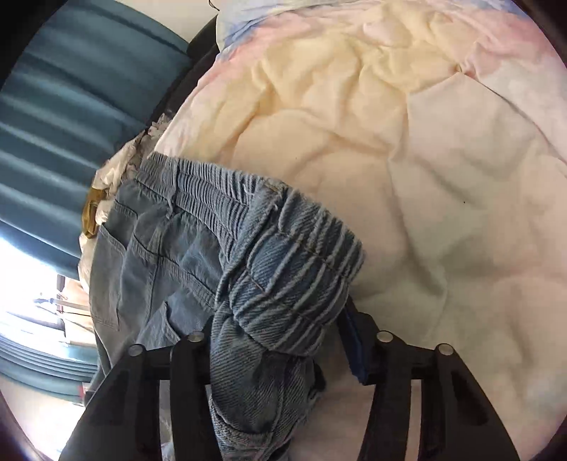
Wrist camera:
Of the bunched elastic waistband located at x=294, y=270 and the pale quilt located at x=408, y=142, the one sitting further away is the pale quilt.
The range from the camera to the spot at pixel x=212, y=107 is 23.5 centimeters.
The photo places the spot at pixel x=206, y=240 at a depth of 16.1 centimeters.
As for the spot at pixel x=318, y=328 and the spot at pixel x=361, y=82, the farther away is the spot at pixel x=361, y=82.
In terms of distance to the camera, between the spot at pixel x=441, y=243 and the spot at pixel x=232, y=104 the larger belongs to the spot at pixel x=232, y=104.
